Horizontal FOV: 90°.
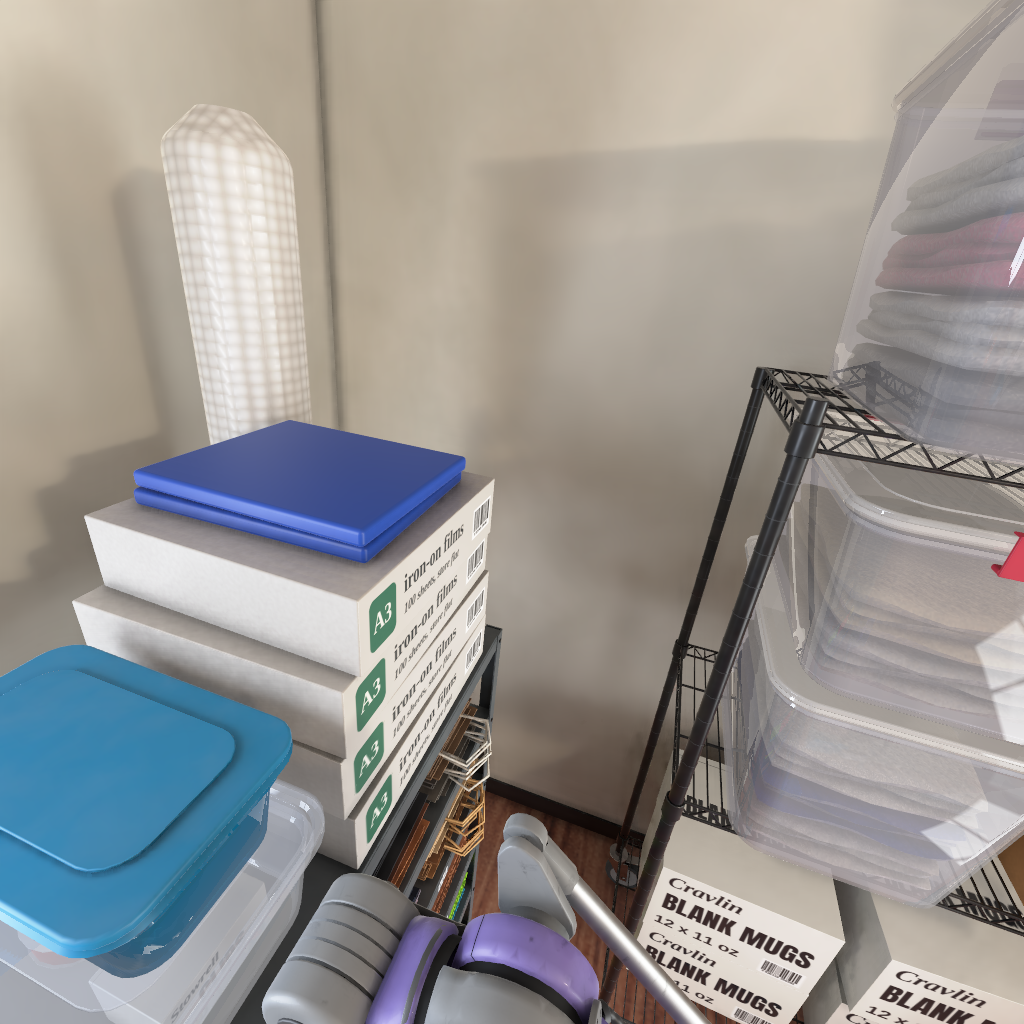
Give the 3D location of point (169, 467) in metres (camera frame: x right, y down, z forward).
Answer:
(-0.340, -0.044, 0.507)

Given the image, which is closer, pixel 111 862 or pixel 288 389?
pixel 111 862

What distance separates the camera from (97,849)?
12.29 inches

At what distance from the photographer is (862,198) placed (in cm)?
96.1

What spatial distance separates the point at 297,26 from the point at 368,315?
23.10 inches

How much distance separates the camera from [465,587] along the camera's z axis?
682mm

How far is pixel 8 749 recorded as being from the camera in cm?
36.5

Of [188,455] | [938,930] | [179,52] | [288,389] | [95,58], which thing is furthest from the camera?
[938,930]

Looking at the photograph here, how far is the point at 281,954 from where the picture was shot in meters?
0.453

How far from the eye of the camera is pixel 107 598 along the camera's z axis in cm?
49.7

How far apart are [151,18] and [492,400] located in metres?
0.901

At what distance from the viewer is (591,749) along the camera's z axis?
1724 millimetres

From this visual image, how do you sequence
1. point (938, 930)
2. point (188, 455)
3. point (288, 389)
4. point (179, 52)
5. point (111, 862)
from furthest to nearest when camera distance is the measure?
point (938, 930), point (179, 52), point (288, 389), point (188, 455), point (111, 862)

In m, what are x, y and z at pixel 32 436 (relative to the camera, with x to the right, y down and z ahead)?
(-0.749, -0.118, 0.797)

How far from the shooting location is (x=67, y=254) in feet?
2.585

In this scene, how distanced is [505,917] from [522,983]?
30mm

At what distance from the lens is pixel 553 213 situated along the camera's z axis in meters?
1.135

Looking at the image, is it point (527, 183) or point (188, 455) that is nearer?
point (188, 455)

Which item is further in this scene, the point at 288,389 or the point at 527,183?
the point at 527,183

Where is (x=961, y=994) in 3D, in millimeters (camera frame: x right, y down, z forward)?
(869, 933, 987)

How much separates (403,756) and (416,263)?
1.142 meters

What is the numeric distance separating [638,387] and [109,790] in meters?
1.155

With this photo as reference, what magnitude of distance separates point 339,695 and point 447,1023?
22.8 centimetres
